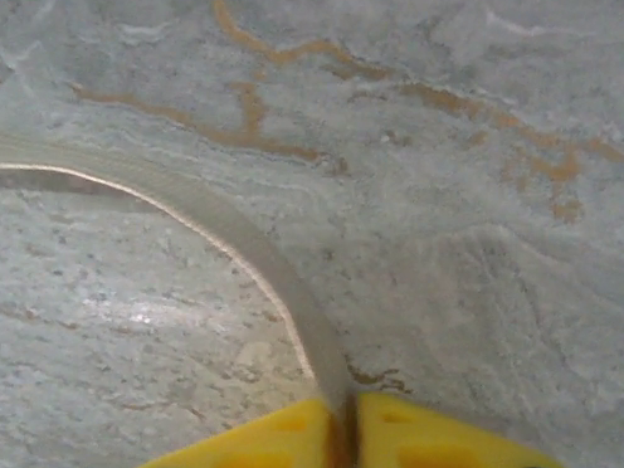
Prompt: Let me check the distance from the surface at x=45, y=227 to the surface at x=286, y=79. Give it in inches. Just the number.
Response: 2.0

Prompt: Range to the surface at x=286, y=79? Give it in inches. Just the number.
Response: 3.1

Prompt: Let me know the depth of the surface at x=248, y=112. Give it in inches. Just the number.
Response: 3.2

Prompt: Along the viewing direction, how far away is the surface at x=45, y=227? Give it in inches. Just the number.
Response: 3.6

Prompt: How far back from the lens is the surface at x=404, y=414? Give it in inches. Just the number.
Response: 3.2

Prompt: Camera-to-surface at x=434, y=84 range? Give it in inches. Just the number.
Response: 3.0

